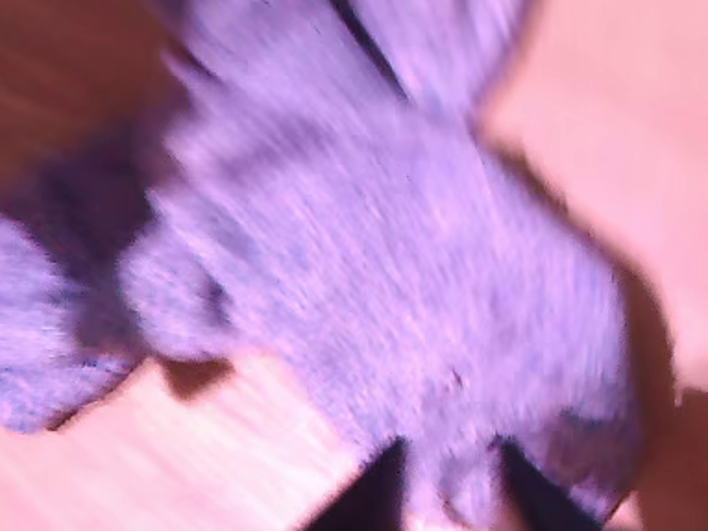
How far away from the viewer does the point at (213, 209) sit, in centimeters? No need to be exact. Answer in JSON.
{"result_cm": 24}
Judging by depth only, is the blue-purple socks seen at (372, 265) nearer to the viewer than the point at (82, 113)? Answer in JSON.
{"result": true}
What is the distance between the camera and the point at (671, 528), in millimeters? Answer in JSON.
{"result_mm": 195}
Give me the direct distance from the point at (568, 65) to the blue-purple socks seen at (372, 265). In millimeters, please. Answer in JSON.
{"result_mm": 78}
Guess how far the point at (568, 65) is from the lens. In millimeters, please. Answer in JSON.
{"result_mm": 229}
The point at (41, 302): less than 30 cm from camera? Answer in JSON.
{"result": true}
